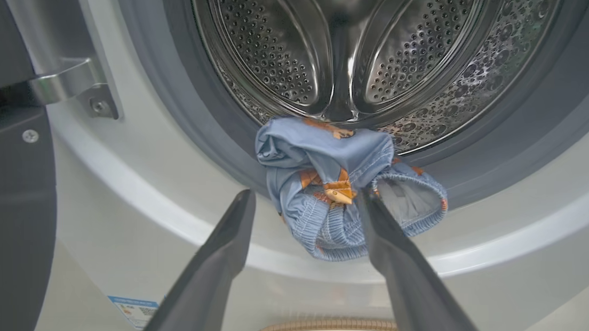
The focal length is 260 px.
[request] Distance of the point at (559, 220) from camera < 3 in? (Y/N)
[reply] N
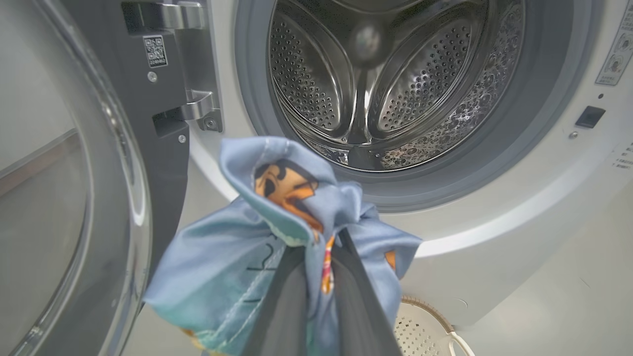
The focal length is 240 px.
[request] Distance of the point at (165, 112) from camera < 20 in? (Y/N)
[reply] Y
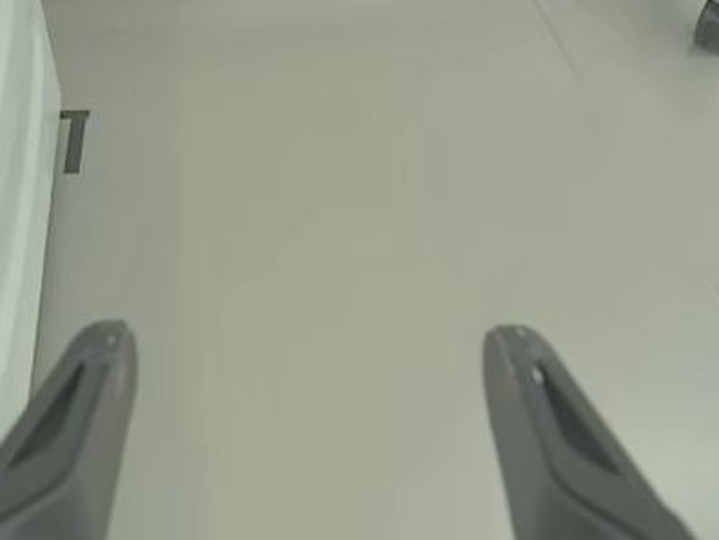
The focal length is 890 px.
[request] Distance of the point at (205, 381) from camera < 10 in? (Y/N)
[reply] N
